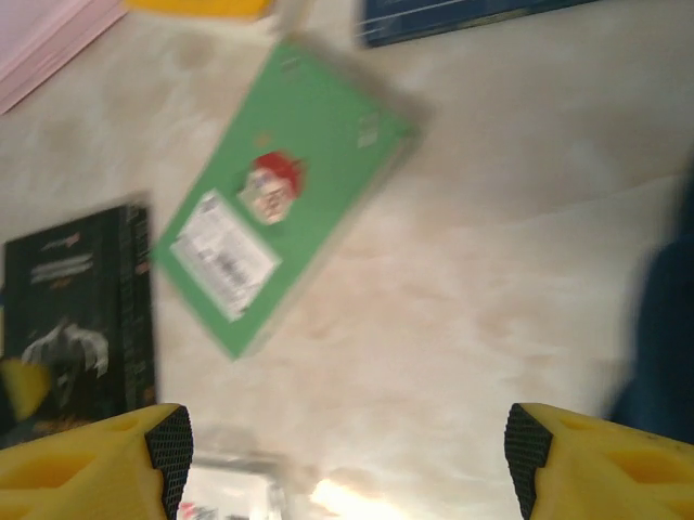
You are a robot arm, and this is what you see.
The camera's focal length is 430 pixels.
(1) Robot: what's my move to the green booklet seen at (282, 206) in my own frame, on all axes?
Solution: Left 3 centimeters, then up 1 centimeter, then forward 14 centimeters
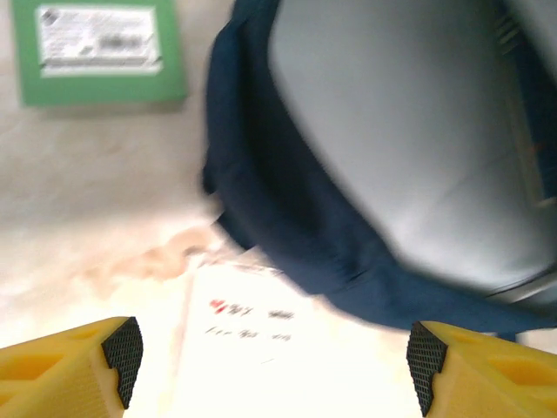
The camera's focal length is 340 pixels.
(2) Robot: what's my move to the flat white packet seen at (248, 340) in my own frame, on all axes?
Solution: Left 2 centimeters, then down 10 centimeters, then forward 9 centimeters
